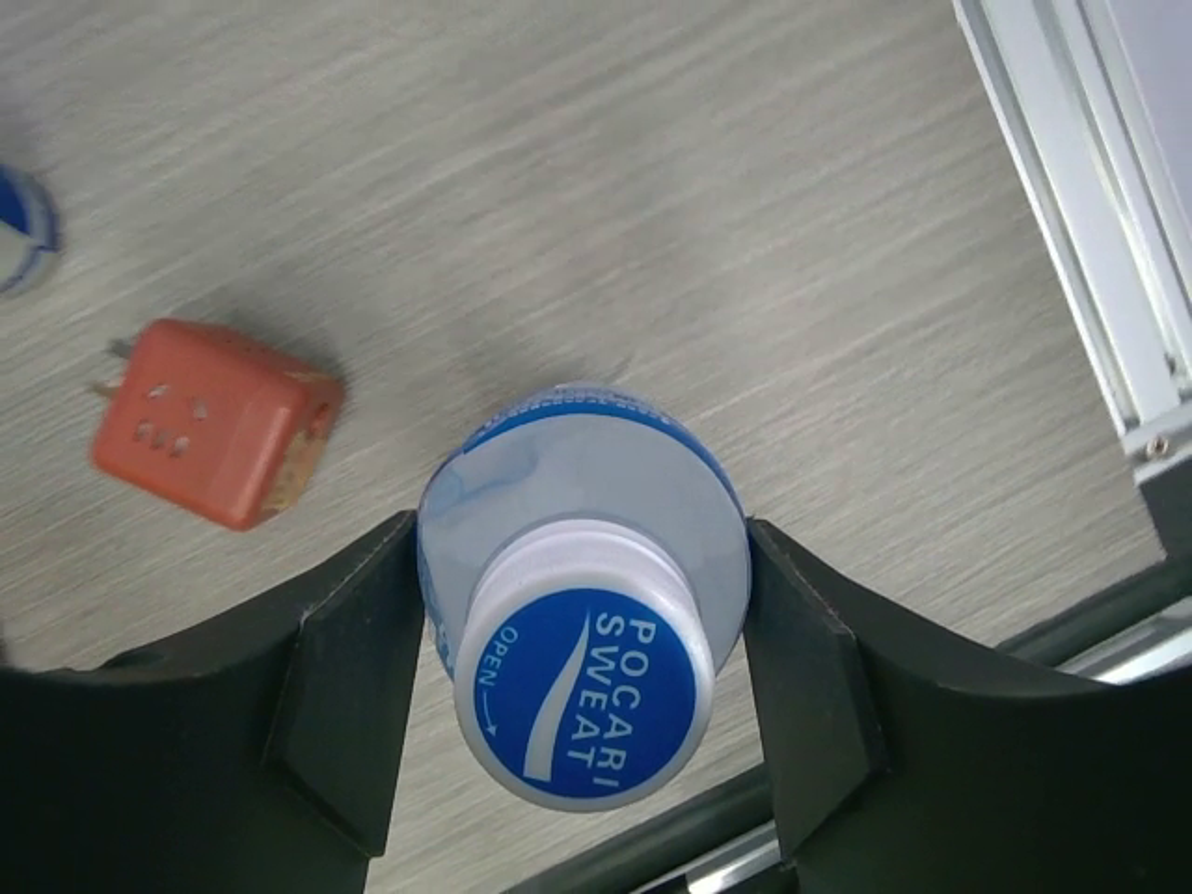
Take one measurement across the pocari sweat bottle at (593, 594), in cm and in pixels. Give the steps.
Physical span ≈ 5.6 cm
Edges: (435, 640), (747, 551)
Apparent span = √((747 - 435)² + (640 - 551)²) = 324 px
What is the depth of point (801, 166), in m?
0.299
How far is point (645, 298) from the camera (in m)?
0.299
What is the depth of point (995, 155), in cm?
30.4
